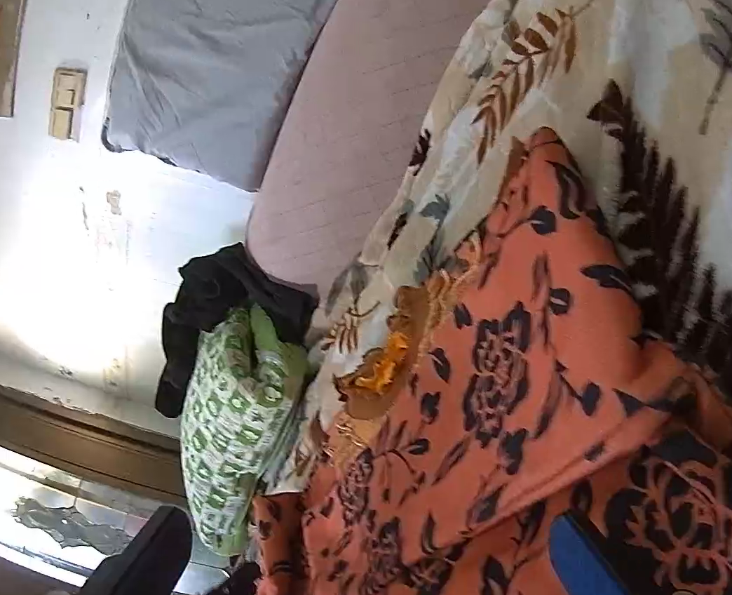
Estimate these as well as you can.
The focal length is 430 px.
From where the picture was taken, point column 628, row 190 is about 7.1 inches away.
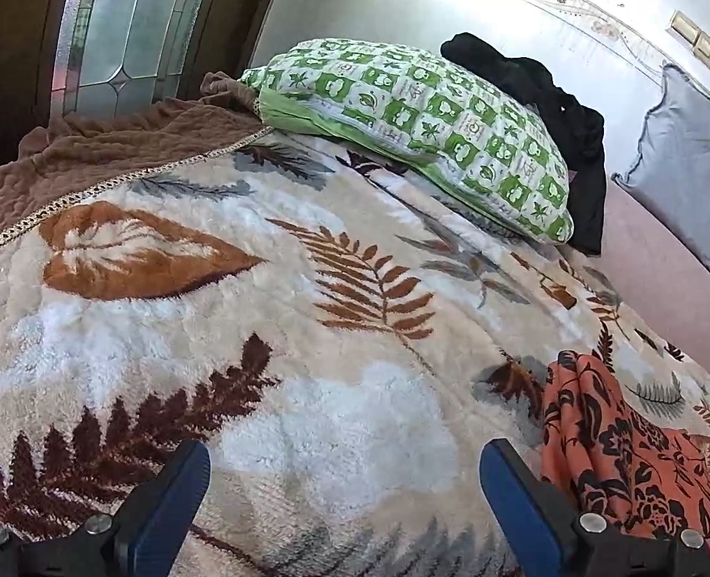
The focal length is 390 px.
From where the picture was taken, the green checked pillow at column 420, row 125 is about 19.1 inches away.
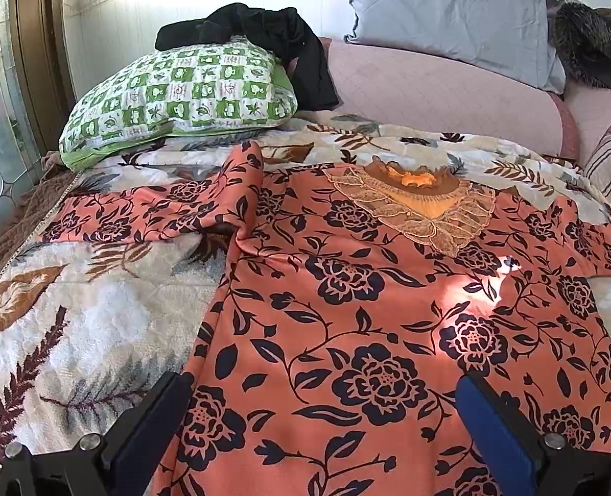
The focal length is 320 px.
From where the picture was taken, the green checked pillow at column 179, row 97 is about 19.7 inches away.
